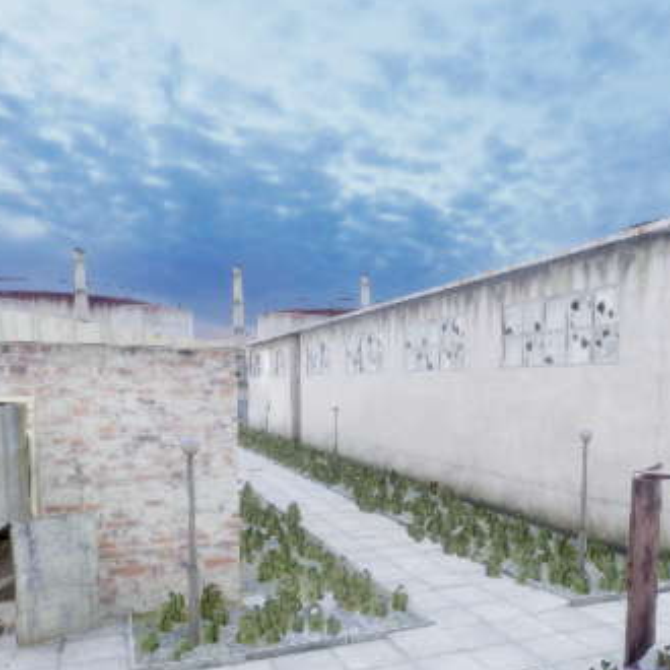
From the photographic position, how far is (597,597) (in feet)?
38.6

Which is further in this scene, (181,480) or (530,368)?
(530,368)

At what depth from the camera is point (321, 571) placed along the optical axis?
13.5m

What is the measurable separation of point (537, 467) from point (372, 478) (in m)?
9.42

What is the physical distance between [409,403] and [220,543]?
54.9 ft

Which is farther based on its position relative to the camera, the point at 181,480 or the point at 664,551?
the point at 664,551

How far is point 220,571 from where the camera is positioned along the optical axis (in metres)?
12.5

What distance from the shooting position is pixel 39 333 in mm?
11797

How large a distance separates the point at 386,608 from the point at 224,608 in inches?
116

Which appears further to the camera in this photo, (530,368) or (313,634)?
(530,368)

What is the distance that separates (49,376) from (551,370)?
13.2 metres

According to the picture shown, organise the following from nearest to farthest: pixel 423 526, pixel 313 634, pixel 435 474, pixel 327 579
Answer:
1. pixel 313 634
2. pixel 327 579
3. pixel 423 526
4. pixel 435 474

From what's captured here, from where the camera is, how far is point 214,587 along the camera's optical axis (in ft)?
41.0

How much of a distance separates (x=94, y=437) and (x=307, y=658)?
5.56 metres

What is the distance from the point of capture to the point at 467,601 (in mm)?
12095

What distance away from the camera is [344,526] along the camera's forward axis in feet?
63.3

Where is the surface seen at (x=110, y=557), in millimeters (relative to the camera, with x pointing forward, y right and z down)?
(11994, -4117, 4171)

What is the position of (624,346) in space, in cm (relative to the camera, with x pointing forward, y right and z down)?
(1603, 738, 33)

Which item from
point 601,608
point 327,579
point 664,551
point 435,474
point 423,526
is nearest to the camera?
point 601,608

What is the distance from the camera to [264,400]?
185 feet

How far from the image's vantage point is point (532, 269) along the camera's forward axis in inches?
791

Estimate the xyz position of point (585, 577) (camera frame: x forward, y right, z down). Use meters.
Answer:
(13.50, 5.68, 5.50)

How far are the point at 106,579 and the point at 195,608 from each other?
2.48m
